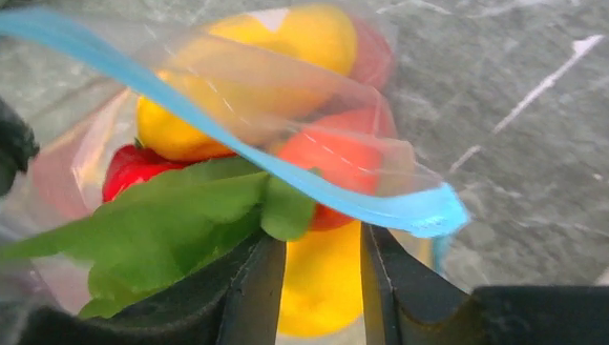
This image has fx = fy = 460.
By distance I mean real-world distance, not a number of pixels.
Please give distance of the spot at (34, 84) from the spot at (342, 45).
Around 28.4 cm
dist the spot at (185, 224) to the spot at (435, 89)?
Around 23.8 cm
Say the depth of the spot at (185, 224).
Around 13.2 cm
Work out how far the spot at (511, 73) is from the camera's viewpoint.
Around 30.9 cm
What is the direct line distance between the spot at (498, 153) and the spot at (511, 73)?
Around 5.8 cm
